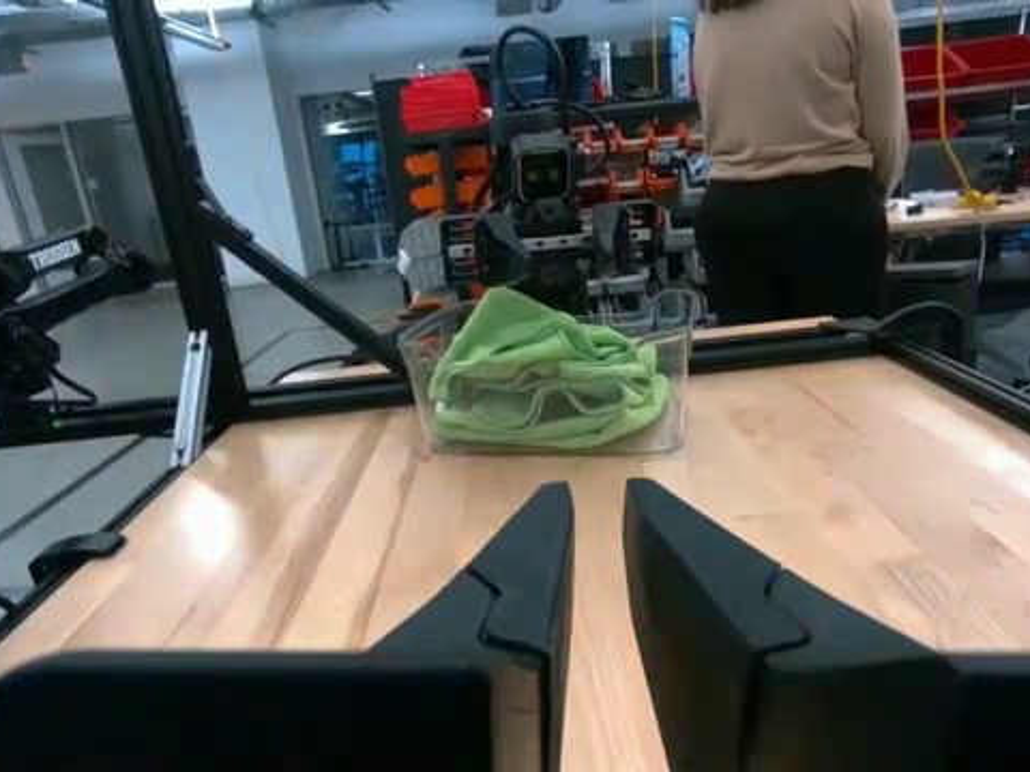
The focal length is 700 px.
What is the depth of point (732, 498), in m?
0.494
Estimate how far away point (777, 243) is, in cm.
152.3
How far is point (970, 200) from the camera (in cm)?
230.1
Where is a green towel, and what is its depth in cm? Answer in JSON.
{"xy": [546, 382], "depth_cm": 58.8}
